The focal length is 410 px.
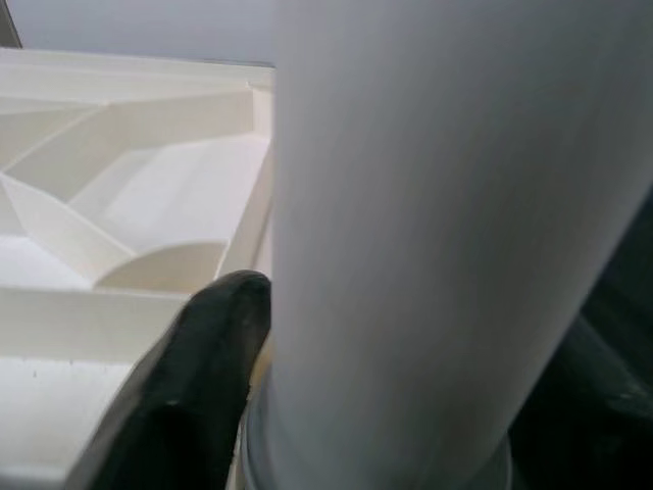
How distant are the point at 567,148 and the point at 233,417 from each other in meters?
0.056

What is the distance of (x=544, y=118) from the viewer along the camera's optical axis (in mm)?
41

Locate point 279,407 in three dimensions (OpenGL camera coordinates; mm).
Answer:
(-7, -26, -64)

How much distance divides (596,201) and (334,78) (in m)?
0.032

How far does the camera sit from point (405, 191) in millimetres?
46

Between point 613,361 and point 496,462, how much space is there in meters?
0.023

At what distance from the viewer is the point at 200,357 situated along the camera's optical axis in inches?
2.41

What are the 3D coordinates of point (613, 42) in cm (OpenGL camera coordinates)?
(2.6, 1.8, -3.8)

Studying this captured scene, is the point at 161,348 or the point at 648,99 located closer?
the point at 648,99

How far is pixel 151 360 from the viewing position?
2.41 inches

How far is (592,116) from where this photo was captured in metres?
0.041

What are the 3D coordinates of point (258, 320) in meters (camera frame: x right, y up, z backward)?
(-0.013, -0.015, -0.076)

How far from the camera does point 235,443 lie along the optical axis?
6.3 centimetres

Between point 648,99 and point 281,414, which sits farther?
point 281,414

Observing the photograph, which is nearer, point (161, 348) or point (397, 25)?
point (397, 25)

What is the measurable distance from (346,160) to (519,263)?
24mm

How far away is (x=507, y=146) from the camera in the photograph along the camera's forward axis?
0.042 meters

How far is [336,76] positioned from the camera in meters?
0.044

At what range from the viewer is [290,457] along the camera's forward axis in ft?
0.209
